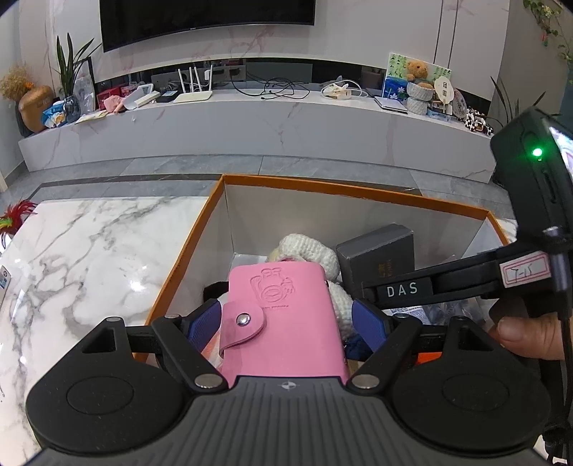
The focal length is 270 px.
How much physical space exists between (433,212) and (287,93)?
48.15 inches

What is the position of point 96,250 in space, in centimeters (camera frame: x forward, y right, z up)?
(32.6, -28.6, -1.7)

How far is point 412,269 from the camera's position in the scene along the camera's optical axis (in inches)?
9.90

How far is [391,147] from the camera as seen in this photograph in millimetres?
1259

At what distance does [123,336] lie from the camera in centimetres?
7.5

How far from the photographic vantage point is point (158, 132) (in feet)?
4.062

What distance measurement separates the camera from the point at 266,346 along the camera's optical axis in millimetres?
151

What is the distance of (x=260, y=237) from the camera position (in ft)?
0.996

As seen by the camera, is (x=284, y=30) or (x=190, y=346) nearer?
(x=190, y=346)

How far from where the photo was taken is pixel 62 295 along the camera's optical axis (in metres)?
0.264

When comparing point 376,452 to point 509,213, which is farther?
point 509,213

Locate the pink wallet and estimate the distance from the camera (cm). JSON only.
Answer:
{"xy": [283, 319], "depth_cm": 16.5}

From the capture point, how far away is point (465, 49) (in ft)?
3.200

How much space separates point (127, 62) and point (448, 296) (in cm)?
183.1

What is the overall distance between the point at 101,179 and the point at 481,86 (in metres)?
2.317

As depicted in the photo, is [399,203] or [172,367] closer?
[172,367]

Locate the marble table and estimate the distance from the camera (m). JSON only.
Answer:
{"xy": [90, 251], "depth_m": 0.324}

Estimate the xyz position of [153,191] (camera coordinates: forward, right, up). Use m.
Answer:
(1.116, -0.625, 0.223)

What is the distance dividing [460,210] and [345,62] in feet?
4.306
